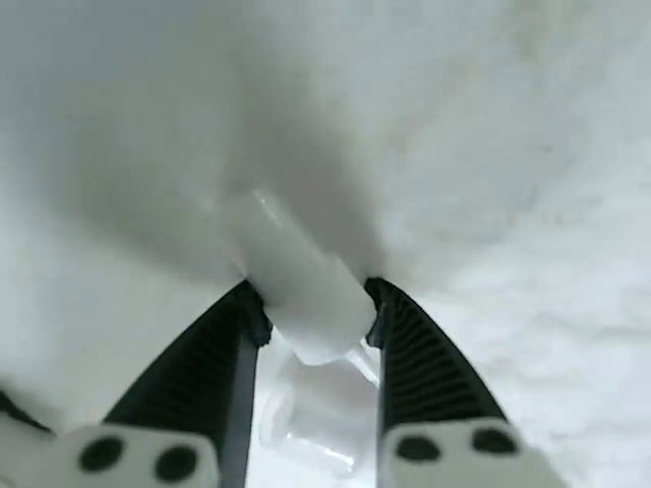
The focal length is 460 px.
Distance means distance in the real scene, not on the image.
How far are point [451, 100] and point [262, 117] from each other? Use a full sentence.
From point [451, 100] to point [262, 117] it is 4.4 centimeters.
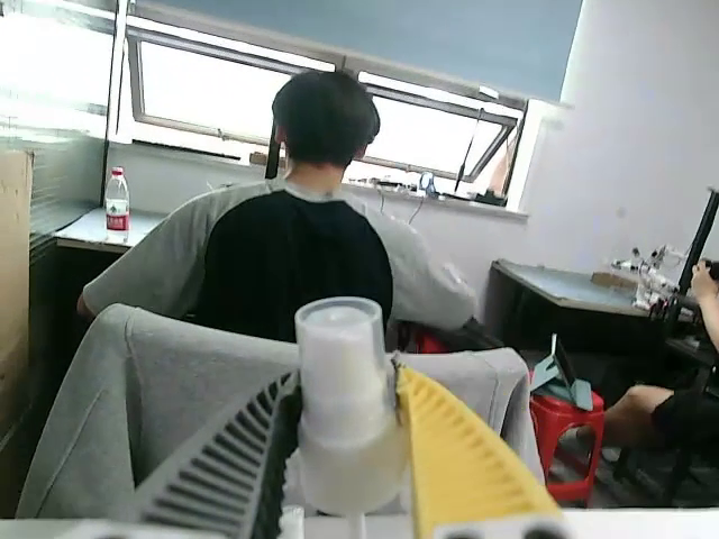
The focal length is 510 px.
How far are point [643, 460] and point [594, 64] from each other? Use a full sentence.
From point [643, 460] to point [594, 64] it is 161.7 centimeters.
